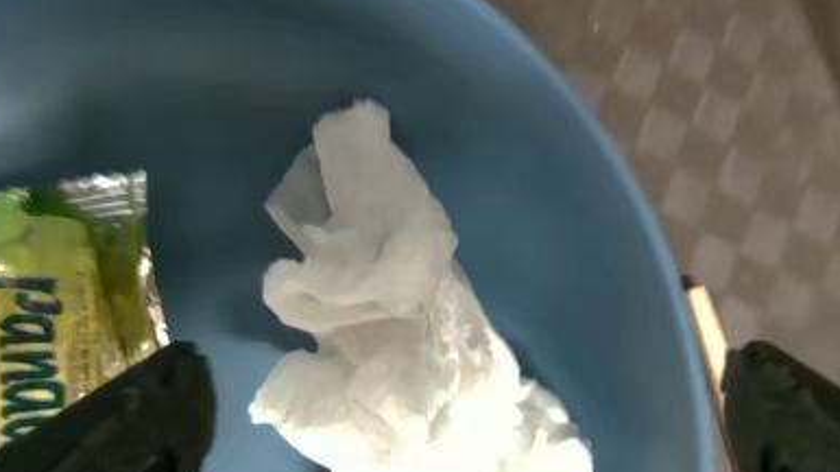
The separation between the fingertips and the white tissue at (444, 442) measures 5 cm.
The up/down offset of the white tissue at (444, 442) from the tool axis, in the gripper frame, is 4 cm down.
